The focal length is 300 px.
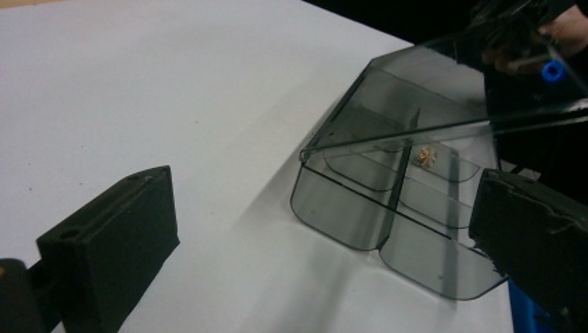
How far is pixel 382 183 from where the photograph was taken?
237mm

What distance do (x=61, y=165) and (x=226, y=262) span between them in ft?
0.395

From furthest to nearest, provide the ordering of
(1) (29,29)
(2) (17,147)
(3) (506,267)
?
(1) (29,29), (2) (17,147), (3) (506,267)

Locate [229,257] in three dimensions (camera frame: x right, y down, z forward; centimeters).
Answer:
(-3.6, 5.0, 16.6)

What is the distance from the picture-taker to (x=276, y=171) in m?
0.224

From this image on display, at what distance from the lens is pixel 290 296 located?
15.8 centimetres

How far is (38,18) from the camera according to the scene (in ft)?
0.996

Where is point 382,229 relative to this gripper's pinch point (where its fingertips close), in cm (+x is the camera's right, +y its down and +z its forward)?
(4.0, 2.8, 5.5)

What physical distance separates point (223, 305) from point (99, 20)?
13.70 inches

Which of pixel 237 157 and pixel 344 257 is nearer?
pixel 344 257

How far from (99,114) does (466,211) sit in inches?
10.84

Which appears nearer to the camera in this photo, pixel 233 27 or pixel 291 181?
pixel 291 181

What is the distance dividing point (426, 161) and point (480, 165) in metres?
0.042

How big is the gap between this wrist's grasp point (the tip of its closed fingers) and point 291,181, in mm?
107

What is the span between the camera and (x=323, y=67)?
38.0cm

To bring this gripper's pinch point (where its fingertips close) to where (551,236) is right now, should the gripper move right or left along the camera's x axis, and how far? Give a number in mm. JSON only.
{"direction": "right", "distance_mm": 45}

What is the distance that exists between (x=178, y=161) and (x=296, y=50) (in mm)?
255

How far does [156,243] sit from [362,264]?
0.438 feet

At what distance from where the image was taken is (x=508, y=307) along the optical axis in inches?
7.23

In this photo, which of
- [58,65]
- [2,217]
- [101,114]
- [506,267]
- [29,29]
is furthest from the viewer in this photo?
[29,29]

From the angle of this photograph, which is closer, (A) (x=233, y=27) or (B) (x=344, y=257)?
(B) (x=344, y=257)

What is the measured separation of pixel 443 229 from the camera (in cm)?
21.8

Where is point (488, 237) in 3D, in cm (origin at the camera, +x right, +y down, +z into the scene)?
(5.2, 1.9, 8.0)

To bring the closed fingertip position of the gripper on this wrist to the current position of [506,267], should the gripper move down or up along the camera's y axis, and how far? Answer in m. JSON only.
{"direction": "down", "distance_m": 0.018}

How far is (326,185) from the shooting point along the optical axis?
167 mm

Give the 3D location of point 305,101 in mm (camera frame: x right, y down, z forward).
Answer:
(12, -66, 307)

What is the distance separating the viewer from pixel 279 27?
445 millimetres
